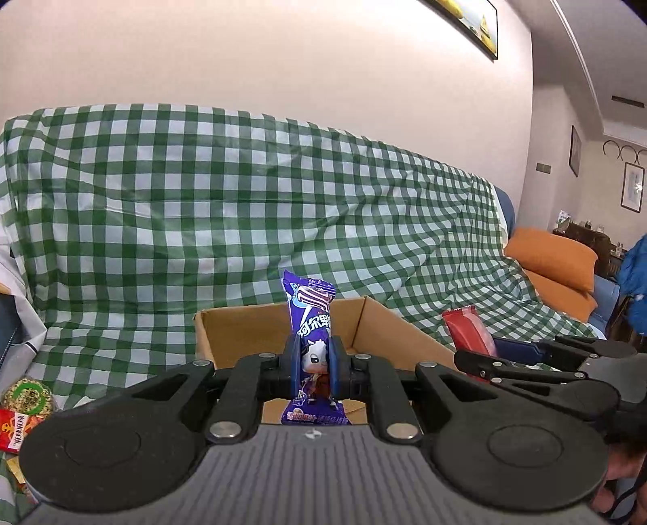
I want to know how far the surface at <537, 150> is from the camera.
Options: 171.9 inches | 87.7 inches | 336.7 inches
87.7 inches
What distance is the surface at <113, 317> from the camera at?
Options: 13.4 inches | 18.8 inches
18.8 inches
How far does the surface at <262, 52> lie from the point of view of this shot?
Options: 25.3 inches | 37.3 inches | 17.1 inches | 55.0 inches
25.3 inches
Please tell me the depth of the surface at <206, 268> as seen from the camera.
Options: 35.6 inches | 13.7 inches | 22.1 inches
22.1 inches
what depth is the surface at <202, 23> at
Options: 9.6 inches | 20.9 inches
20.9 inches
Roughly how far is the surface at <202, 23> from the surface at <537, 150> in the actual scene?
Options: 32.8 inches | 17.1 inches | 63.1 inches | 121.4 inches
121.4 inches
